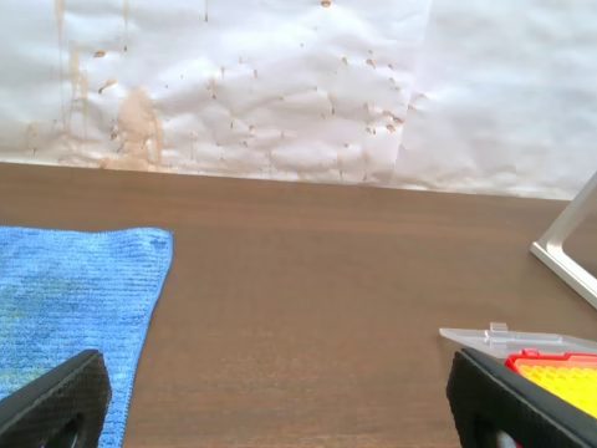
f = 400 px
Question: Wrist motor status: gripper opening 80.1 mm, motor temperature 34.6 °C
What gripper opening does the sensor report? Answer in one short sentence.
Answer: The reported gripper opening is 80.1 mm.

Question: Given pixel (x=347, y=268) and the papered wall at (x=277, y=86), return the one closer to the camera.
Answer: Of the two, pixel (x=347, y=268) and the papered wall at (x=277, y=86), the one nearest the camera is pixel (x=347, y=268).

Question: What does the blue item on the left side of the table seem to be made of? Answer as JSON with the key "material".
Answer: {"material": "fabric"}

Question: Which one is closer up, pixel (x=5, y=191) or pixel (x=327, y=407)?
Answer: For pixel (x=5, y=191) versus pixel (x=327, y=407), closer to the camera is pixel (x=327, y=407).

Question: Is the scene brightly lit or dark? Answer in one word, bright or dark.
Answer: Bright

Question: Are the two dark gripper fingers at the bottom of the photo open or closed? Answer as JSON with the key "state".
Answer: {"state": "open"}

